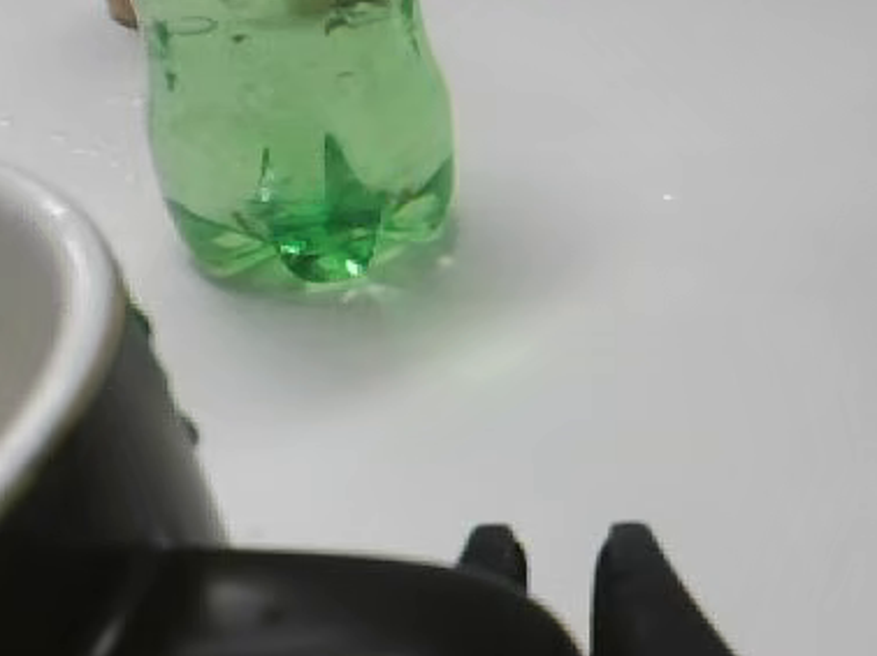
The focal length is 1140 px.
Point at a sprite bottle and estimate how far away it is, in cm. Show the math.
Location: (300, 112)
Opposite edges: (151, 87), (427, 47)
Apparent span = sqrt((427 - 151)**2 + (87 - 47)**2) = 279 px
True span ~ 5.1 cm
Depth = focal length * true span / apparent span = 1140 * 5.1 / 279 = 20.8 cm
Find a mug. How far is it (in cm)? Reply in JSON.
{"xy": [52, 640], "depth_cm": 7.4}
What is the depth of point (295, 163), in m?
0.213
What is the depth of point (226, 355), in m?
0.215
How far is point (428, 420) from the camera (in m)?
0.200
